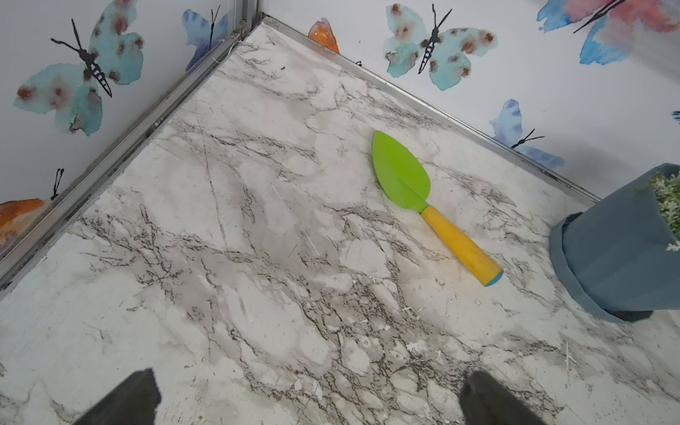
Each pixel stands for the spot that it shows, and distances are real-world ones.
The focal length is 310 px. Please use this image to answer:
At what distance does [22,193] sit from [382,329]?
0.372m

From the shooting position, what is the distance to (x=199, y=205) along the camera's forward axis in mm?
310

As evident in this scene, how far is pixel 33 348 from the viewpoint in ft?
0.718

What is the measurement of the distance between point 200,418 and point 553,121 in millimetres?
563

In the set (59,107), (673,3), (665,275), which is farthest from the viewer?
(673,3)

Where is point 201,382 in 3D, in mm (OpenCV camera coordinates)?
(-116, 132, 250)

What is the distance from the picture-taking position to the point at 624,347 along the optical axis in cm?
40.9

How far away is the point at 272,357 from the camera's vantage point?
0.276 meters

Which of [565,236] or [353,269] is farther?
[565,236]

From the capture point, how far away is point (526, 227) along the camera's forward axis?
450 millimetres

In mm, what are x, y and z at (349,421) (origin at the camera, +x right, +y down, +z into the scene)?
(7, 170, 276)

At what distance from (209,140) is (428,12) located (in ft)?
1.091

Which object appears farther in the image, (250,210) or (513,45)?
(513,45)

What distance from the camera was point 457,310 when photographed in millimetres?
358

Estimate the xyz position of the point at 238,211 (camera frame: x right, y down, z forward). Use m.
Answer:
(-0.108, -0.001, 0.321)

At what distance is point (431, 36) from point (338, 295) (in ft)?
1.185

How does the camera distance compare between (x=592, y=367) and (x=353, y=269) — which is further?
(x=592, y=367)

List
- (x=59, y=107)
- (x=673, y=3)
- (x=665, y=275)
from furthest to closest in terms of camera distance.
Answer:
(x=673, y=3) > (x=665, y=275) > (x=59, y=107)

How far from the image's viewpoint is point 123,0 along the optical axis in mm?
285

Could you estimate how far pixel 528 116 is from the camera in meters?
0.500

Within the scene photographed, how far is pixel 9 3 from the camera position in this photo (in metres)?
0.198

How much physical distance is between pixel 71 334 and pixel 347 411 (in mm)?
238

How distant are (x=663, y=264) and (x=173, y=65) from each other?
0.584 m
